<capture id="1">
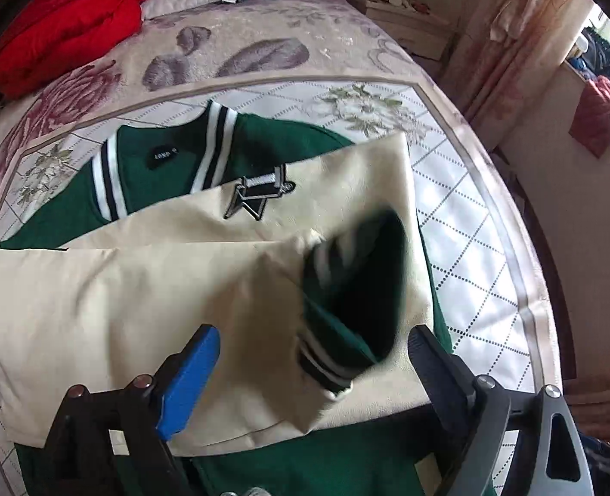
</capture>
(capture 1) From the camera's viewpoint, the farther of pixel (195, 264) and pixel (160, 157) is pixel (160, 157).
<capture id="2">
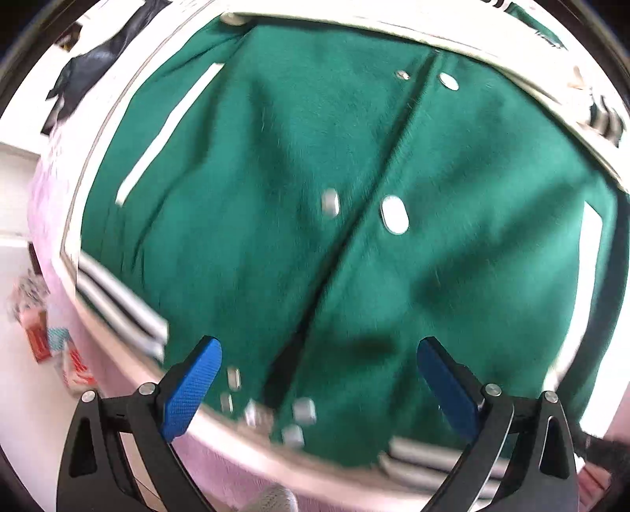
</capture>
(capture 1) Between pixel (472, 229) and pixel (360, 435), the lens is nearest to pixel (360, 435).
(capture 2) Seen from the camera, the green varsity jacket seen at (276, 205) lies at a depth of 142 mm.
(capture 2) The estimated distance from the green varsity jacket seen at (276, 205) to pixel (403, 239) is 78 mm.
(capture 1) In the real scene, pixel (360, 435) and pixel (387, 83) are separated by 508 mm, point to point.
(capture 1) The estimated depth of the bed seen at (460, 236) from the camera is 264 mm.
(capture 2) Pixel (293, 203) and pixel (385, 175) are 57 mm apart.
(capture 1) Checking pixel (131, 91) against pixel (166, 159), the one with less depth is pixel (166, 159).
